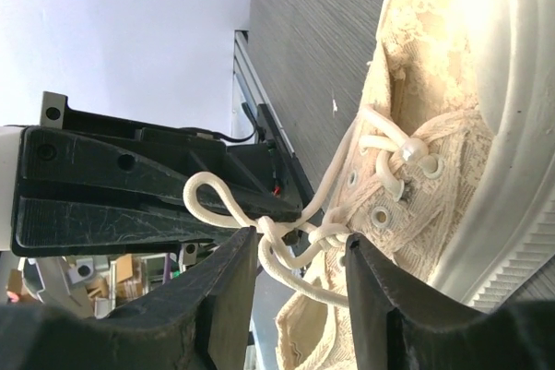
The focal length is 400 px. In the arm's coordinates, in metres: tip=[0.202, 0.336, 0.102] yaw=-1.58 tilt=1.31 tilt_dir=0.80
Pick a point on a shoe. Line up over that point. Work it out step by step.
Shoe: at (482, 153)
Spot straight below the gripper: (379, 231)
Offset right in the image ~ 0.042 m
Offset up in the image ~ 0.032 m
Image right, in the arm's axes = (cos(yaw), sin(yaw)) = (cos(-1.58), sin(-1.58)) = (-0.009, -1.000)
Image up, in the arm's axes = (-sin(yaw), cos(yaw)) = (1.000, -0.009)
Move = offset right * image right + offset up * image up = 0.042 * (-0.009, -1.000) + 0.032 * (1.000, -0.009) = (0.032, -0.042) m
New position = tip + move = (0.202, 0.336) + (0.032, -0.042) = (0.234, 0.294) m
Length of the move = sqrt(0.032**2 + (-0.042)**2) = 0.053 m
Already lined up (within 0.02 m)? 0.053 >= 0.02, so no
